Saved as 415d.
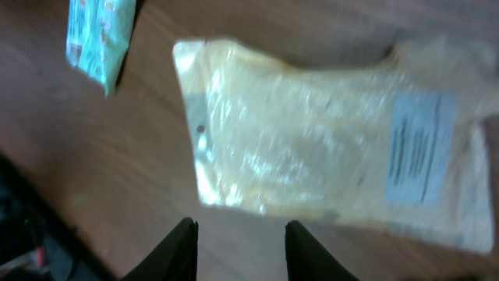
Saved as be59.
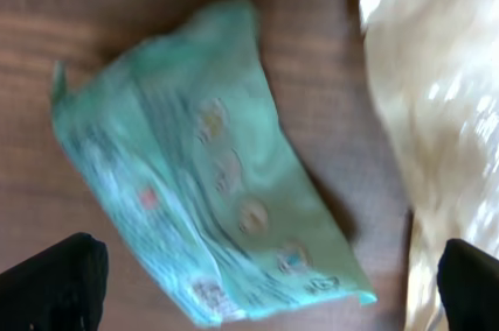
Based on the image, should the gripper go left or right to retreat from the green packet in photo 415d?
right
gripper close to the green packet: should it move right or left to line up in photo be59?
left
